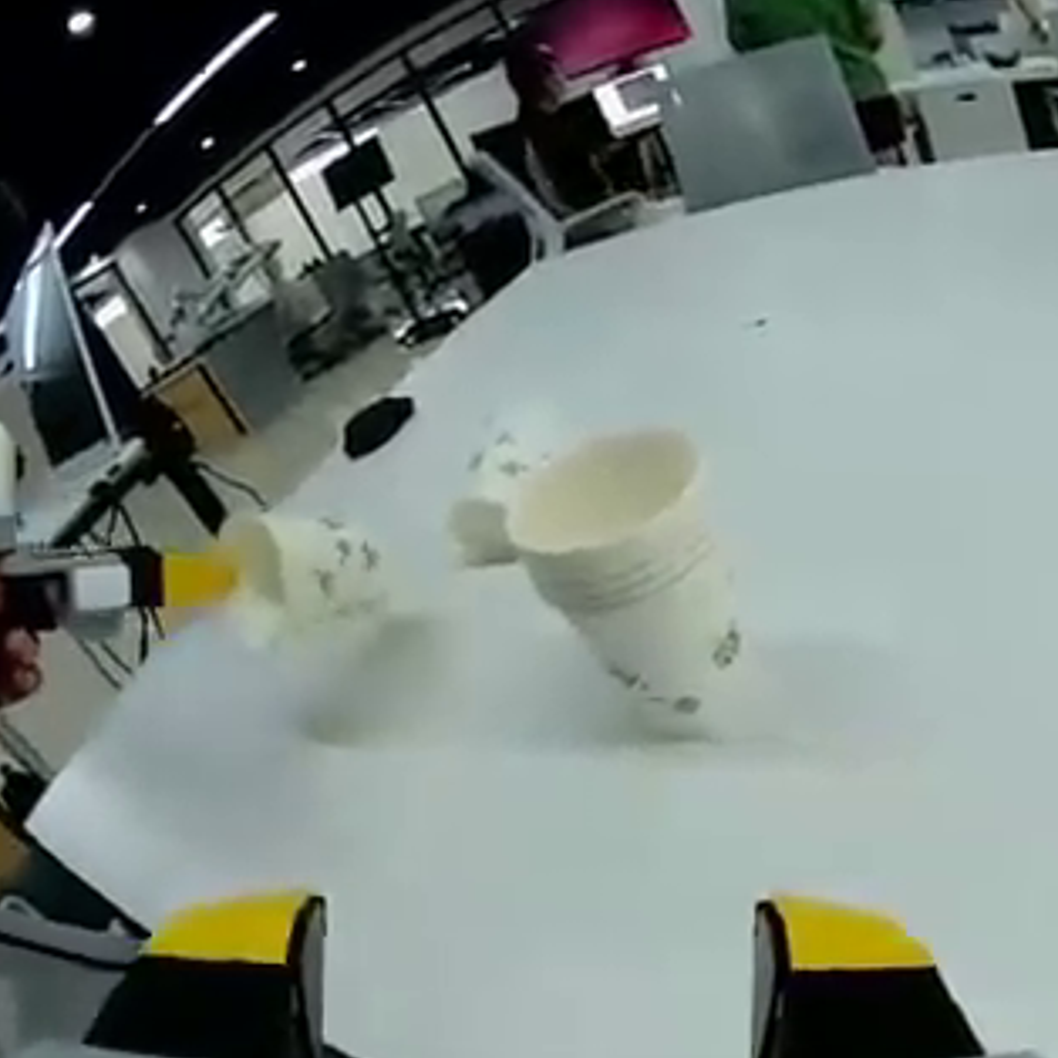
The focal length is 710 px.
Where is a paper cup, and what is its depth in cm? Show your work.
Pixel: (315, 574)
Endpoints: (305, 521), (311, 633)
Apparent span = √((311 - 305)² + (633 - 521)²) = 112 px
True span ≈ 5.7 cm
Distance = focal length × true span / apparent span = 710 × 5.7 / 112 = 36.1 cm
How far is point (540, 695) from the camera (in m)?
0.337
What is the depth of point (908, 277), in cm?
54.2
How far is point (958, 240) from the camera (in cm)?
57.1
